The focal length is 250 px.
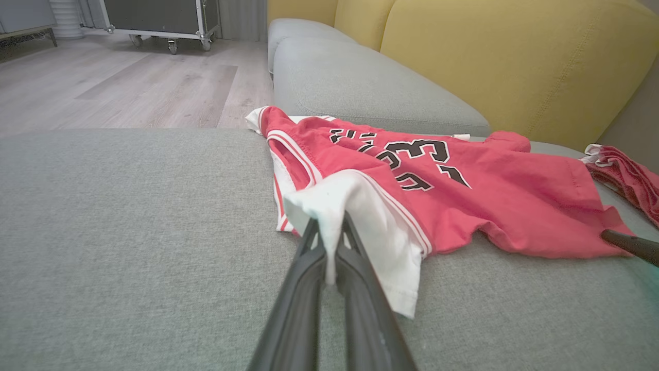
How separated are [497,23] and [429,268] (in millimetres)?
874

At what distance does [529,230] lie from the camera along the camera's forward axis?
0.204 metres

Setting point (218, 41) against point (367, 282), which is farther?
point (218, 41)

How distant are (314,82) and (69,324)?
66.1cm

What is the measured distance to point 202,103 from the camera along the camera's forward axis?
1333 millimetres

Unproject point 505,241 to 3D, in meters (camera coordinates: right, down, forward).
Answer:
(0.144, 0.037, 0.201)

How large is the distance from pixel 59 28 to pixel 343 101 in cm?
298.8

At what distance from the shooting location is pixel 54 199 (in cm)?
19.6

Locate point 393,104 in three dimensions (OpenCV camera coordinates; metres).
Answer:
(0.156, -0.224, 0.610)

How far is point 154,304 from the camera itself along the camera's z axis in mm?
142

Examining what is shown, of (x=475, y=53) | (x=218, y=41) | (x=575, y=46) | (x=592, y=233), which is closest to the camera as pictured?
(x=592, y=233)

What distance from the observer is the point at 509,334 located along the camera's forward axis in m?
0.158

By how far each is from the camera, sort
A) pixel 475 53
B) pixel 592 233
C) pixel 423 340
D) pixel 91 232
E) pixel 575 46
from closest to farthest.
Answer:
pixel 423 340
pixel 91 232
pixel 592 233
pixel 575 46
pixel 475 53

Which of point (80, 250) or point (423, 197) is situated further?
point (423, 197)

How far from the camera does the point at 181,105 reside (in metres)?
1.264

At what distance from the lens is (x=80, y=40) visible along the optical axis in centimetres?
211.0

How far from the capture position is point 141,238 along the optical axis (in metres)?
0.175

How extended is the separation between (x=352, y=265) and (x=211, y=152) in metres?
0.259

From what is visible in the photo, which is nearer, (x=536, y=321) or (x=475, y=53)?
(x=536, y=321)

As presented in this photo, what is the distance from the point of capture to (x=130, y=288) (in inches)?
5.79

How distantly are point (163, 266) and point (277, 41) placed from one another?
1.665 metres

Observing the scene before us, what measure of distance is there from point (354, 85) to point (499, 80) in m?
0.426

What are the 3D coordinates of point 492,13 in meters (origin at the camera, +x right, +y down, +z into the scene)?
(0.495, -0.556, 0.732)
